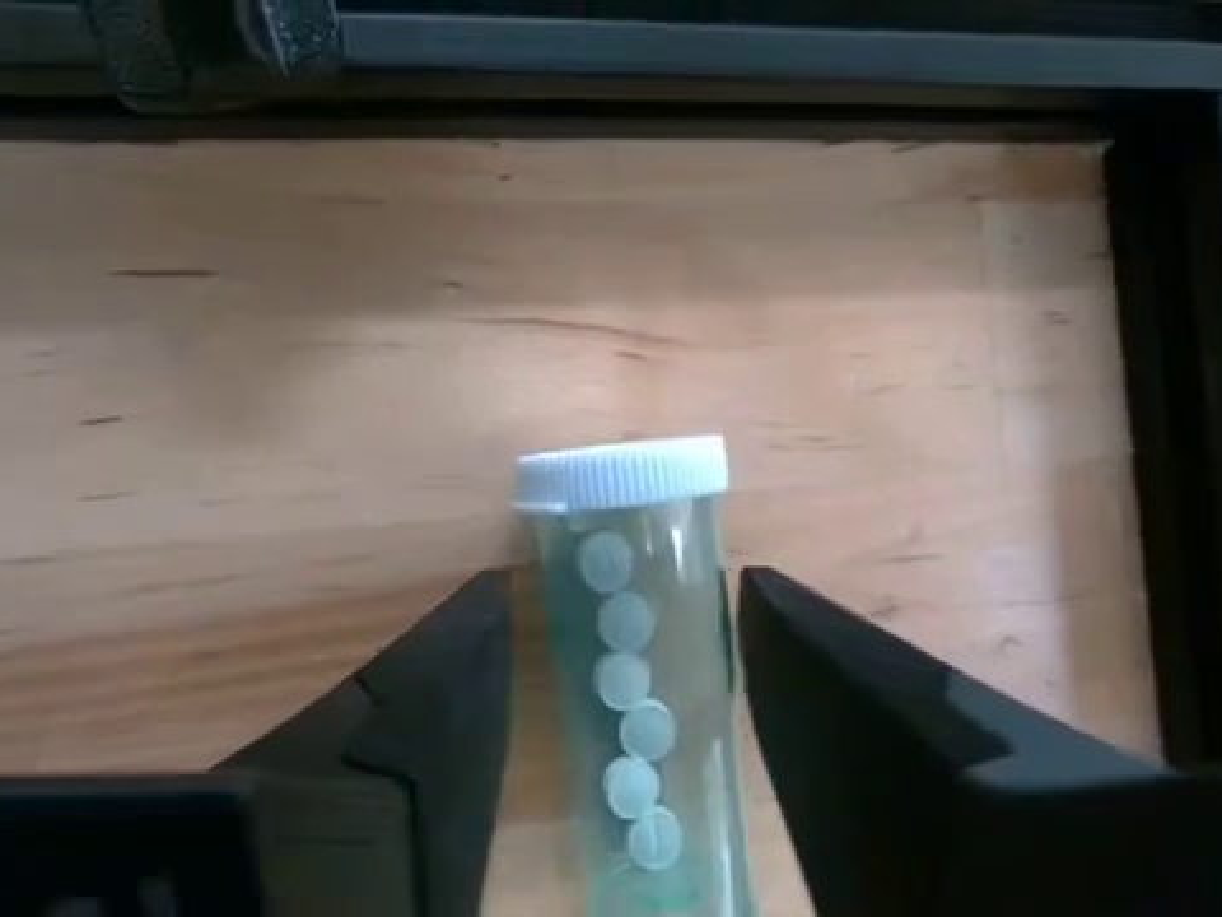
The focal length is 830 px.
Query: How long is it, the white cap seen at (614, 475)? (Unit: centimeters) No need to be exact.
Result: Somewhere around 3 cm.
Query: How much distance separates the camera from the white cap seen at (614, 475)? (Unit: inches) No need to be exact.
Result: Close to 4 in.
